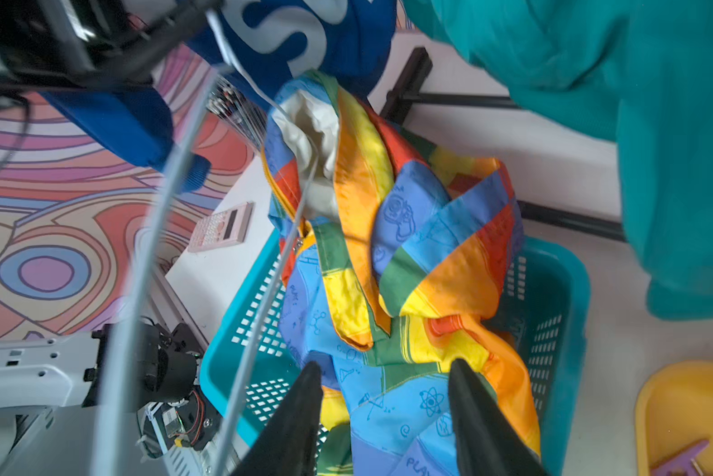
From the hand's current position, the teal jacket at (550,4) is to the right.
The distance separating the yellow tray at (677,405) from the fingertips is 0.314 meters.
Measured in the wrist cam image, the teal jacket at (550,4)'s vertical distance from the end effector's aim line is 0.102 meters up.
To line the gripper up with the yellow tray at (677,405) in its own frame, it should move 0.246 meters right and 0.168 meters down.
